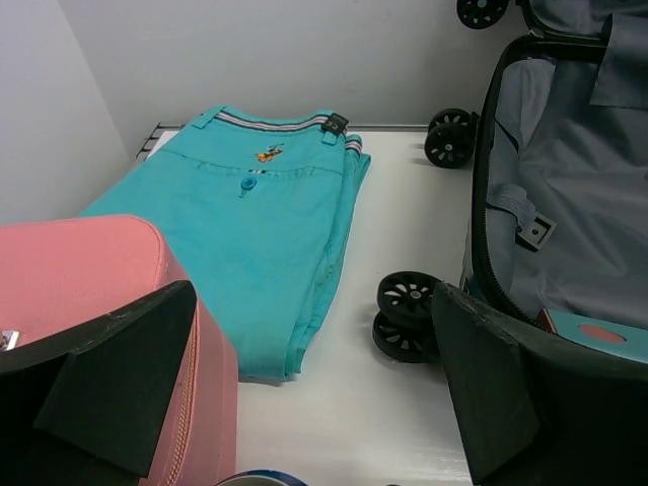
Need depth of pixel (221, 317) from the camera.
Roughly 11.3in.
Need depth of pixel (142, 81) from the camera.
Roughly 21.8in.
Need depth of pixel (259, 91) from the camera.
Roughly 21.8in.
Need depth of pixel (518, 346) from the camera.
Roughly 3.3in.
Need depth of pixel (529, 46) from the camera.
Roughly 14.8in.
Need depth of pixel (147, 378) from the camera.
Roughly 4.5in.
